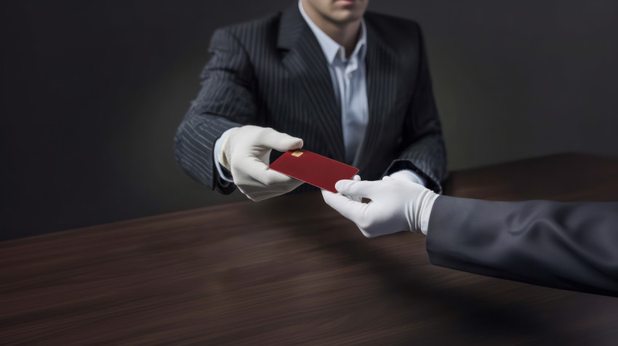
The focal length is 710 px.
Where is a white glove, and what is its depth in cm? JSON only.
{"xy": [383, 205], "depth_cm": 95.2}
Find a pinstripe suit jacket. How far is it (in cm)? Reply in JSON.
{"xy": [308, 102], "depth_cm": 140.4}
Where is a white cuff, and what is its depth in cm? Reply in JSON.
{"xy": [217, 157], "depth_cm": 117.3}
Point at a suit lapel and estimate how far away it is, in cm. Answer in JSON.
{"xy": [312, 78], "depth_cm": 139.4}
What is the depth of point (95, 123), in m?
1.866
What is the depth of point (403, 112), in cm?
149.5
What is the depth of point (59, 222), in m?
1.925
